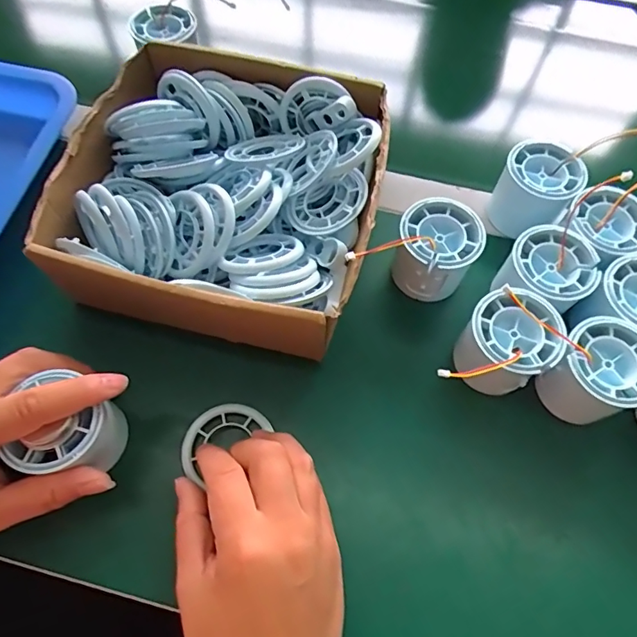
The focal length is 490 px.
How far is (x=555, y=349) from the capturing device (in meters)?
0.291

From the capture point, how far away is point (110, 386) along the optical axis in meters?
0.261

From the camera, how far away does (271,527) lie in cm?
23.8

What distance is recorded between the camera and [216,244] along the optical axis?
0.315 m

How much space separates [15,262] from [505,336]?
12.69 inches

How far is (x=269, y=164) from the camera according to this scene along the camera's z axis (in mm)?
339

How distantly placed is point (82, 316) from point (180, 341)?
0.074 metres

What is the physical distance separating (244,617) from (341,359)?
6.75 inches

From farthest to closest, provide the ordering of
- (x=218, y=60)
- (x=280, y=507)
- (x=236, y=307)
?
(x=218, y=60)
(x=236, y=307)
(x=280, y=507)

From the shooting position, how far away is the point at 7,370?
0.266 metres

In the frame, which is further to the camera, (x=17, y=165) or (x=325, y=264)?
(x=17, y=165)

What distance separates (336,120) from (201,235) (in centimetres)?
12.9

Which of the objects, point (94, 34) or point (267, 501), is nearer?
point (267, 501)

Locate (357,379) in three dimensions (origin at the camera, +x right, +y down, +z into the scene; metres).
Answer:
(0.028, 0.044, 0.354)

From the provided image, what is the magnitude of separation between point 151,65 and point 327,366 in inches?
10.68

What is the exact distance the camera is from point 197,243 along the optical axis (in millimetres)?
319

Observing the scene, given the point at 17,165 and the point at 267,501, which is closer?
the point at 267,501

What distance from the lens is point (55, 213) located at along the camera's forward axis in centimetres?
31.7

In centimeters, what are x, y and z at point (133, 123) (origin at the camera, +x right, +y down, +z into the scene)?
(-12.2, -12.9, 32.4)

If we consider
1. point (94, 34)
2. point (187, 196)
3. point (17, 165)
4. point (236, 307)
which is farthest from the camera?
point (94, 34)

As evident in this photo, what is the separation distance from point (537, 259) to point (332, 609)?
0.246 meters

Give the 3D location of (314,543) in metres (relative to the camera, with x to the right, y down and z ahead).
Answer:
(-0.002, 0.113, 0.246)

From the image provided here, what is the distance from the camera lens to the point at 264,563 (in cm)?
22.7
